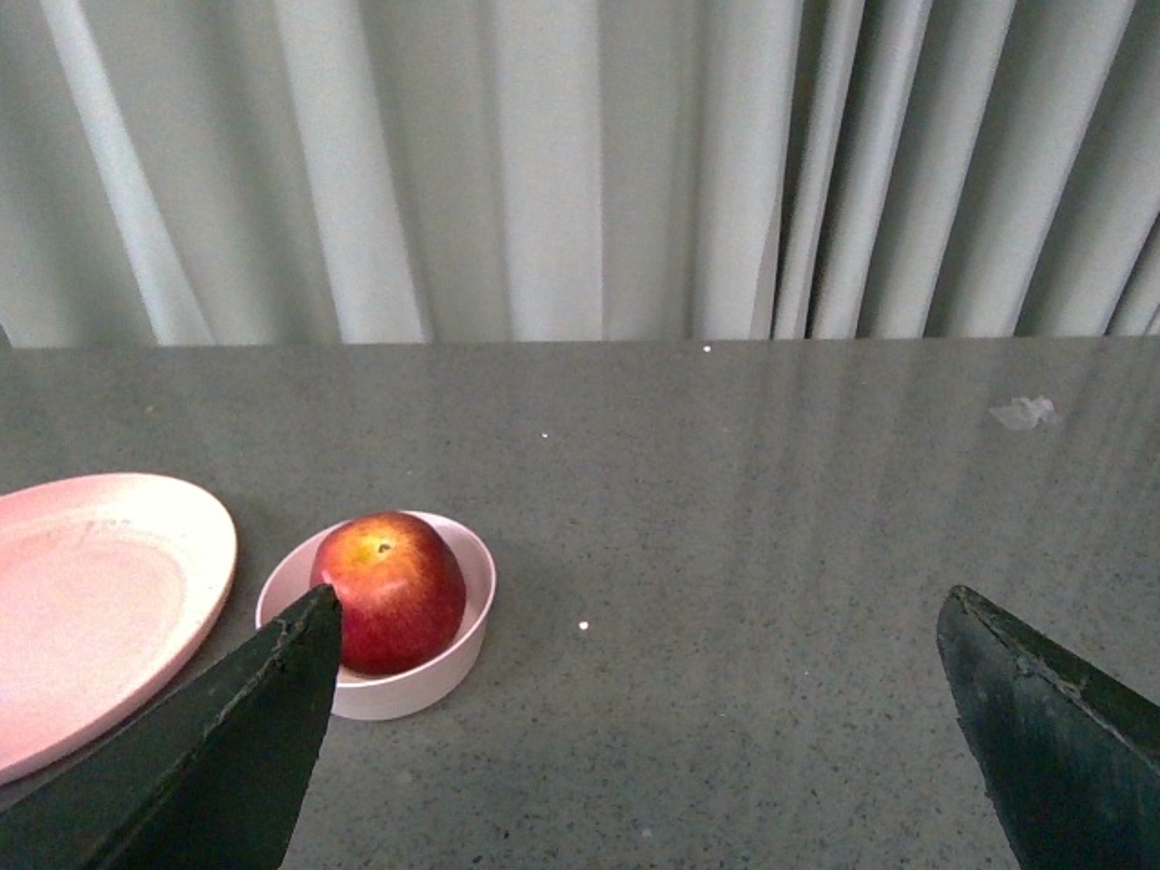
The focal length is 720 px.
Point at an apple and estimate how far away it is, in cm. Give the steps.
Location: (392, 571)
Edge pixels: (360, 518), (421, 663)
Apparent size = √((421 − 360)² + (663 − 518)²) = 157 px
Physical size ≈ 8.0 cm
Depth = focal length × physical size ÷ apparent size = 720 × 8.0 ÷ 157 = 36.7 cm
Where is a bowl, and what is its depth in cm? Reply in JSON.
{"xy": [396, 696], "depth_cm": 34.6}
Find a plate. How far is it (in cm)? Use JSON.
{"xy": [115, 560], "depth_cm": 45.2}
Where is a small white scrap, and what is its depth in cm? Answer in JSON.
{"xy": [1024, 412], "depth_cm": 60.7}
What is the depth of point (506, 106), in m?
0.607
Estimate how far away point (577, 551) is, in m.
0.459
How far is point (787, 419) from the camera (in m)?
0.601
